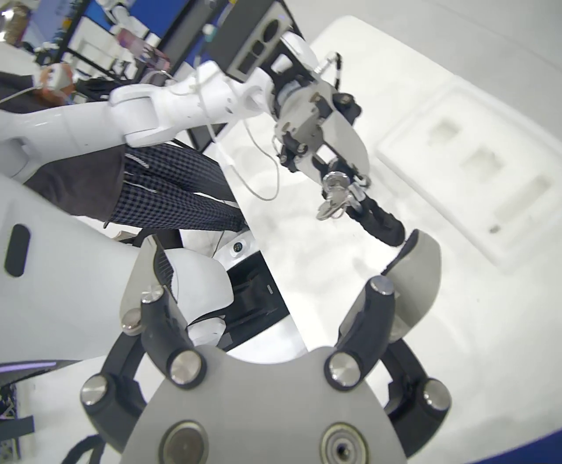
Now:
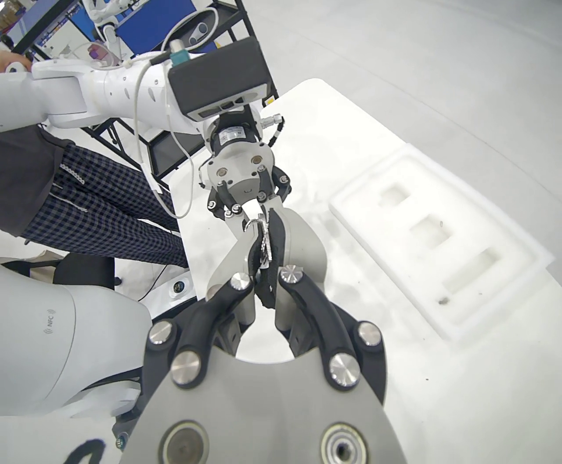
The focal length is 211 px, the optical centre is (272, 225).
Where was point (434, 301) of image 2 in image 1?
[484, 230]
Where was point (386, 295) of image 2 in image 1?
[437, 230]
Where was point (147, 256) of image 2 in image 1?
[206, 225]
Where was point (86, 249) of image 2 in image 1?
[159, 224]
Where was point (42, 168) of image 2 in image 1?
[113, 160]
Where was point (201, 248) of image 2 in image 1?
[257, 208]
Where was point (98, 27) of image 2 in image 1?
[108, 11]
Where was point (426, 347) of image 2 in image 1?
[477, 273]
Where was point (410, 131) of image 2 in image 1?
[457, 56]
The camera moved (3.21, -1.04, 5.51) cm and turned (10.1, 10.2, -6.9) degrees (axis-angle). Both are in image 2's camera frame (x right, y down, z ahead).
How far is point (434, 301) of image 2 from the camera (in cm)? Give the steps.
Match in image 1: (484, 230)
Lens distortion: too large to triangulate
Estimated depth ≈ 31.1 cm
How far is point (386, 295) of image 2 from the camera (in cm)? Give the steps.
Match in image 1: (437, 230)
Lens distortion: too large to triangulate
Estimated depth ≈ 36.8 cm
